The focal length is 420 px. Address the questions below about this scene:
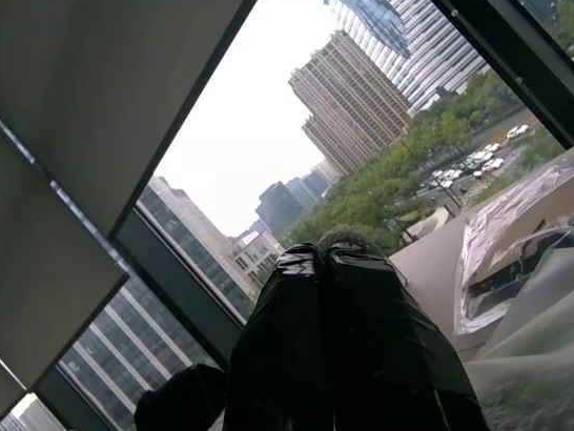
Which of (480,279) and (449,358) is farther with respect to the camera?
(480,279)

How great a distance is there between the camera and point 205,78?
1.05 meters

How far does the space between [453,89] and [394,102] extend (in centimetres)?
13.9

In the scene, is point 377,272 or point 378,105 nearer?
point 377,272

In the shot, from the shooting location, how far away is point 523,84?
866mm

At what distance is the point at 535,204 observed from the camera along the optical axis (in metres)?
0.40

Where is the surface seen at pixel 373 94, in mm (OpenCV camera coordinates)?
(219, -307, 1066)

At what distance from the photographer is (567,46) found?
85.2 cm

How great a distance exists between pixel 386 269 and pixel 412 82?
1041 millimetres

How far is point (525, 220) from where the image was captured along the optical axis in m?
0.39

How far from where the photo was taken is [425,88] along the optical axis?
1019 millimetres

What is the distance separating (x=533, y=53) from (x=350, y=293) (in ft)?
3.13

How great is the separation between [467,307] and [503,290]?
0.137ft

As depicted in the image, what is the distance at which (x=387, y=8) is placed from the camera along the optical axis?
3.091 feet

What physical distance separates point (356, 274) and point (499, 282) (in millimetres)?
339

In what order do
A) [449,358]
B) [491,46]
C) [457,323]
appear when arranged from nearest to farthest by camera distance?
[449,358] → [457,323] → [491,46]

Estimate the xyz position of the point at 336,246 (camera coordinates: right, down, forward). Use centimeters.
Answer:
(1.1, 0.7, 9.6)

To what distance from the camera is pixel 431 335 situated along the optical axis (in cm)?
6.5

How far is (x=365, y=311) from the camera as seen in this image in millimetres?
66

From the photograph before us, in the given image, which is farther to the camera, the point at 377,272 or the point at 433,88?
the point at 433,88

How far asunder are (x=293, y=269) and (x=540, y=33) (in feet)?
3.28

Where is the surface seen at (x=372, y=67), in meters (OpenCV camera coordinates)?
(0.209, -0.361, 1.028)

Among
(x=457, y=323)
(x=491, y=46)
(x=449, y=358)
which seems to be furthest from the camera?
(x=491, y=46)
